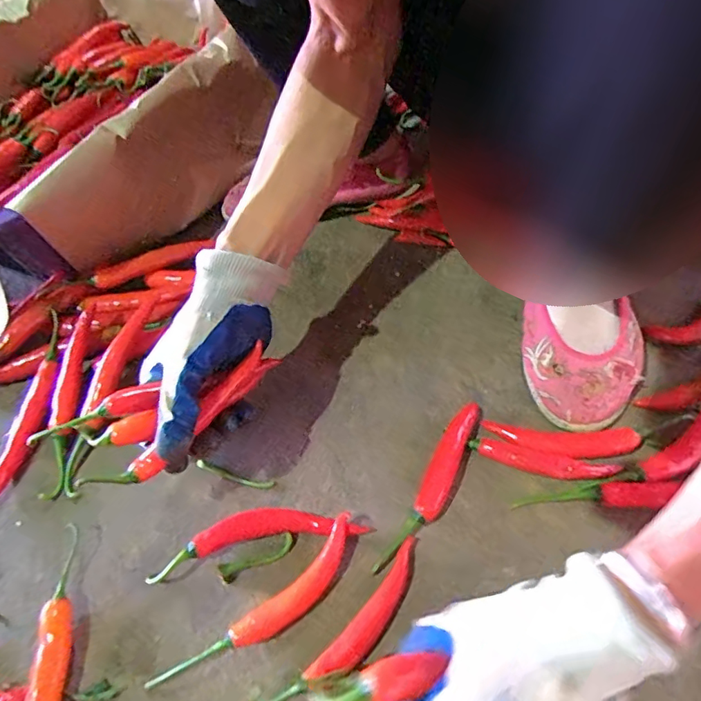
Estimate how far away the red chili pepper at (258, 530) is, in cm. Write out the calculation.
Edge pixels: (149, 584), (337, 518)
True size ≈ 14.8 cm
Size in pixels = √((337 - 149)² + (584 - 518)²) = 199 px
Focal length ≈ 500 px
Depth = focal length × true size / size in pixels = 500 × 14.8 / 199 = 37.2 cm
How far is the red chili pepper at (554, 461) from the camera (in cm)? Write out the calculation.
Edge pixels: (468, 444), (613, 476)
True size ≈ 11.5 cm
Size in pixels = √((613 - 468)² + (476 - 444)²) = 148 px
Depth = focal length × true size / size in pixels = 500 × 11.5 / 148 = 38.9 cm
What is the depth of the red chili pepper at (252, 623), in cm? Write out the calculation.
Edge pixels: (148, 688), (349, 514)
True size ≈ 18.0 cm
Size in pixels = √((349 - 148)² + (688 - 514)²) = 266 px
Depth = focal length × true size / size in pixels = 500 × 18.0 / 266 = 33.8 cm
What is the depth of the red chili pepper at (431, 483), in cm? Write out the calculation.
Edge pixels: (469, 402), (382, 569)
True size ≈ 14.3 cm
Size in pixels = √((469 - 382)² + (569 - 402)²) = 188 px
Depth = focal length × true size / size in pixels = 500 × 14.3 / 188 = 38.0 cm
